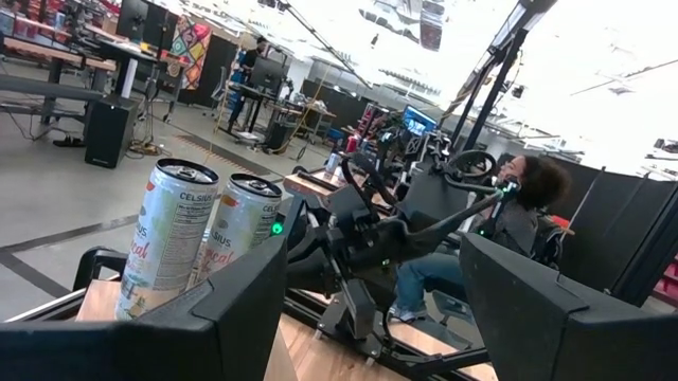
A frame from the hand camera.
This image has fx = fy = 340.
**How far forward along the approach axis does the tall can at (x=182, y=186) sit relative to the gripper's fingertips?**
16.9 centimetres

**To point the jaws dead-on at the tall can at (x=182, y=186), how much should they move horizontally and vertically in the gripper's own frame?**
left: 14.1 centimetres, down: 3.6 centimetres

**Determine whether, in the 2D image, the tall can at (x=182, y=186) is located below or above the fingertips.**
above

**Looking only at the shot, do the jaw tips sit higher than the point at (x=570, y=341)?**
yes

